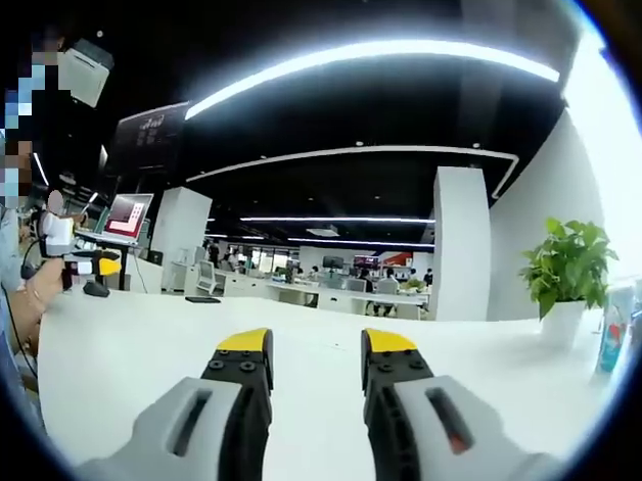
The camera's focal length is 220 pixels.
What's the depth of the point at 281,244 in this frame? -> 4.32 metres
Give me the depth of the point at 379,217. -> 4.38 metres
what is distance between the point at 229,368 and the point at 455,135 -> 2.71 metres
Compare the point at 264,139 with the point at 455,135: which one is closer to the camera? -> The point at 455,135
How far away from the viewer does the point at 229,368 sit? -> 0.07 metres
Determine whether the point at 307,367 is located at a distance greater than 0.49 metres from the camera. Return a boolean. -> False
